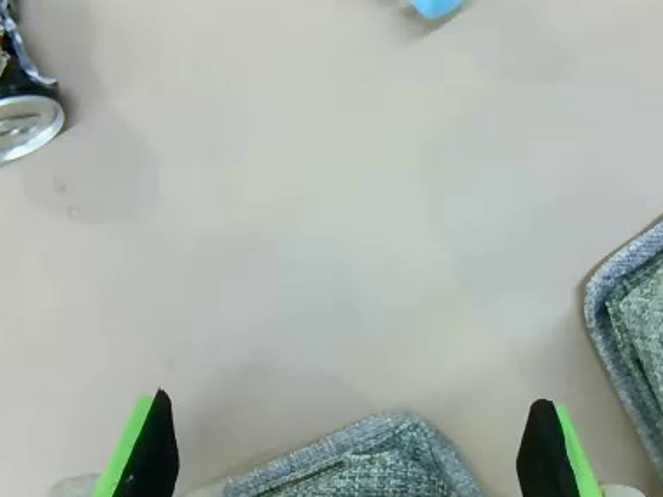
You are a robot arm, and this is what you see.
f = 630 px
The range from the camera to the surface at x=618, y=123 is 238 mm.
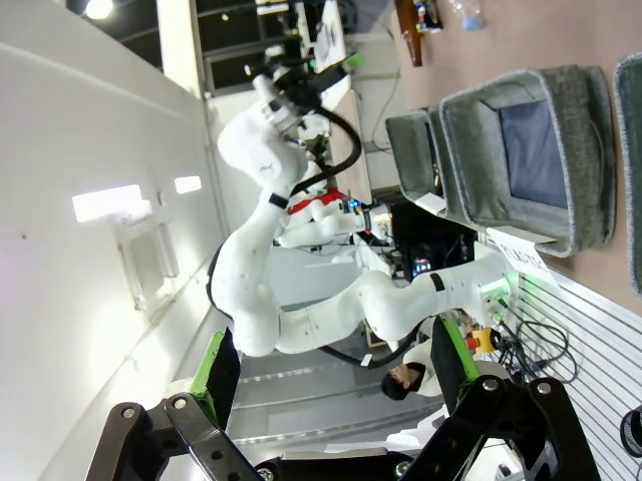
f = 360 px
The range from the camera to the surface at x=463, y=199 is 604 mm.
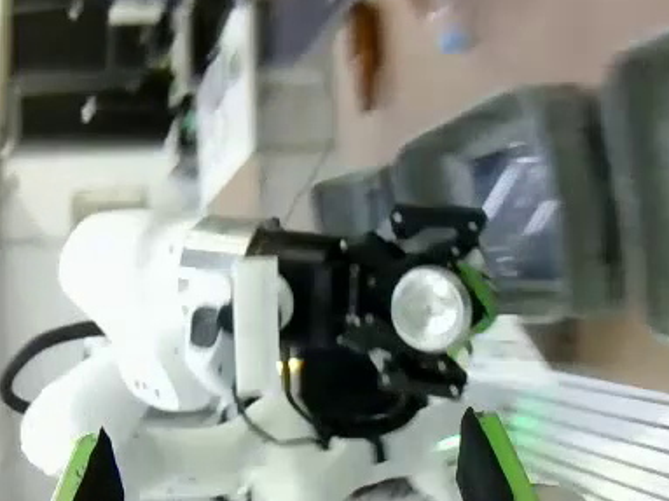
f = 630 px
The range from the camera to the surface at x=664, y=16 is 495 mm.
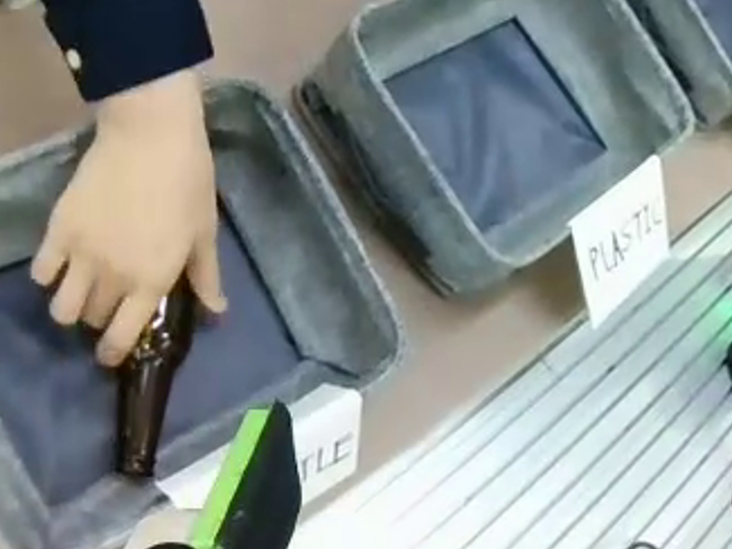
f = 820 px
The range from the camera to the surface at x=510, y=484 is 757 mm.
